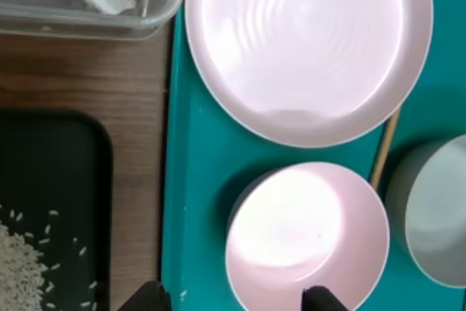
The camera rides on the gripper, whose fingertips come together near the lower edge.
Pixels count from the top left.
Q: what's the side-to-side gap from the fingers to the bowl near <460, 196>
A: right by 191 millimeters
Q: How far is the bowl near <460, 196> beyond where the jaws currently end, along the gripper axis?
A: ~266 millimeters
